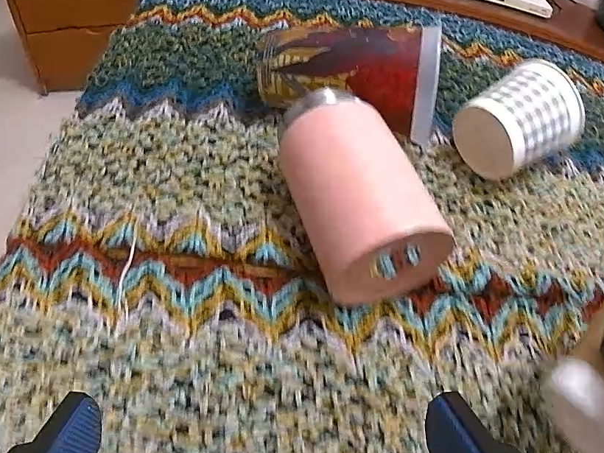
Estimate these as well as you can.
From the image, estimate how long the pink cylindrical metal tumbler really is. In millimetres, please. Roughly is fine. I'd guess 116 millimetres.
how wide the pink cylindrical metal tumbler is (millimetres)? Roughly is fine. Best guess: 60 millimetres.
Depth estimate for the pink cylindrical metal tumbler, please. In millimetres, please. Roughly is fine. The depth is 183 millimetres.
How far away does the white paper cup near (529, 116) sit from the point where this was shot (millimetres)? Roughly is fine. The depth is 235 millimetres.
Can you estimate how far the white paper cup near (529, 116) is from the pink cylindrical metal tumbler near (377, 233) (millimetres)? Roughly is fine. About 154 millimetres, straight-line.
